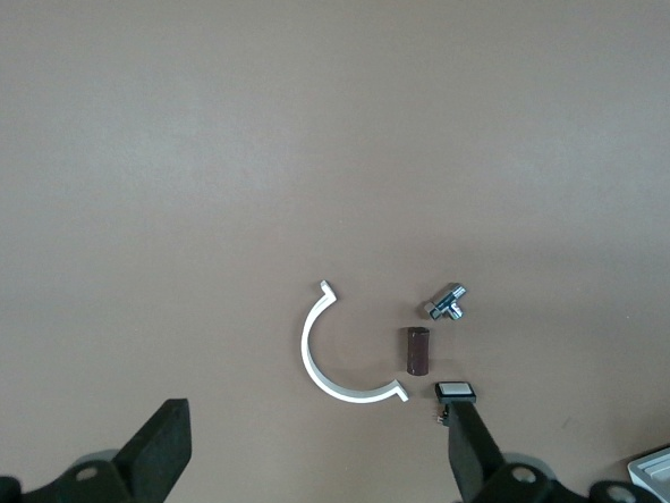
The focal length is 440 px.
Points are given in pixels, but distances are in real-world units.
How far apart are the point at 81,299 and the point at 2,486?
572mm

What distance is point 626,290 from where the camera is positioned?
0.60 m

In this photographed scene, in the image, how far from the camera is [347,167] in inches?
22.76

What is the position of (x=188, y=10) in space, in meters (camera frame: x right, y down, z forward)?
(-0.182, -0.299, 0.553)

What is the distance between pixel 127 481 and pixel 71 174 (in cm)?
57.2

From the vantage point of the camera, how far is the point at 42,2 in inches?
21.74

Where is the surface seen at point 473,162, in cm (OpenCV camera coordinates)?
(18.3, -11.7, 57.7)

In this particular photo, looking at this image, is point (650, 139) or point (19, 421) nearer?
point (650, 139)

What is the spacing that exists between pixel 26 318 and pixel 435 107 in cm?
61.9

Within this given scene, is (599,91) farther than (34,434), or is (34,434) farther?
(34,434)

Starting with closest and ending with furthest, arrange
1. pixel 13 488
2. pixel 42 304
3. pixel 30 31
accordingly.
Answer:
1. pixel 13 488
2. pixel 30 31
3. pixel 42 304

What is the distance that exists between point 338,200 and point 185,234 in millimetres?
209

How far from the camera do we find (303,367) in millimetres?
615

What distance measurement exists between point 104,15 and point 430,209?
18.78 inches

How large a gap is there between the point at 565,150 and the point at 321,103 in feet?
1.08

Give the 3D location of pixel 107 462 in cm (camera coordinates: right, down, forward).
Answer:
(-5.7, 5.3, 11.0)

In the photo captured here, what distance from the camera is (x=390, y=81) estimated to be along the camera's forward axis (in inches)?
22.18

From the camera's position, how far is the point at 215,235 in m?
0.59

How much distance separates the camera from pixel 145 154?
0.58 metres

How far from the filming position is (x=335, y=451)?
0.63 metres

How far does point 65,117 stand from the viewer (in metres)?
0.57

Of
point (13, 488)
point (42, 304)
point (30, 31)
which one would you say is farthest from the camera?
point (42, 304)
